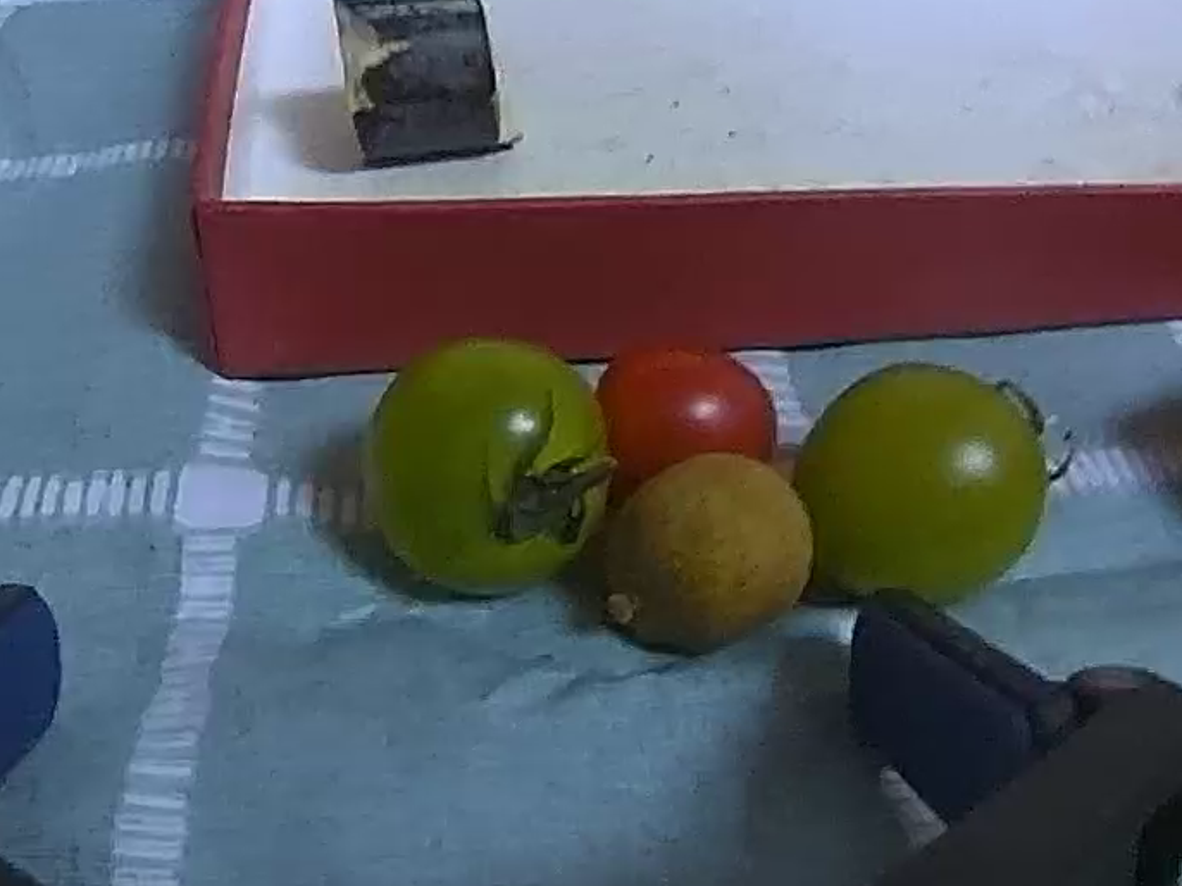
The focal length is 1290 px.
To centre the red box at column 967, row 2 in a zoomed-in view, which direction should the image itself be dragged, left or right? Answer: left
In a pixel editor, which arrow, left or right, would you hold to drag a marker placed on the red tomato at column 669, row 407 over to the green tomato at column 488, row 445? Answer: left
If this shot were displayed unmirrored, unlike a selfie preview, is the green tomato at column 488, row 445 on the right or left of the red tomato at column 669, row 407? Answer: left
